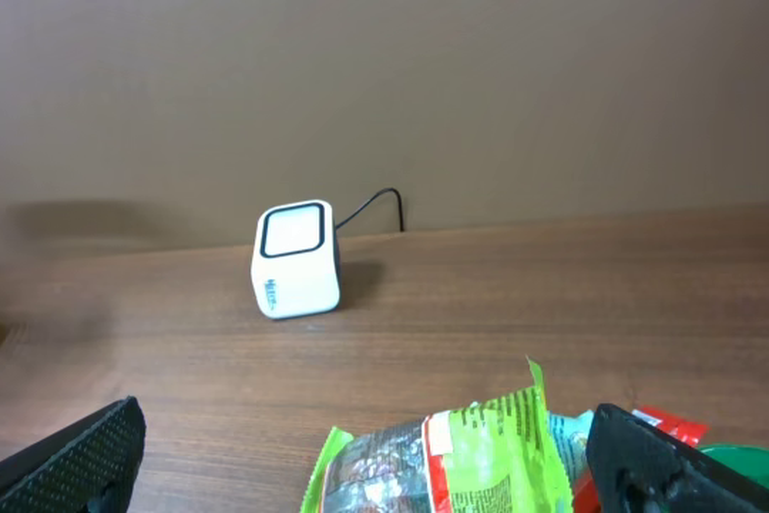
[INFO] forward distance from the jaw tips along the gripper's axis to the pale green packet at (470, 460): 9.3 cm
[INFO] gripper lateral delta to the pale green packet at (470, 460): right by 5.1 cm
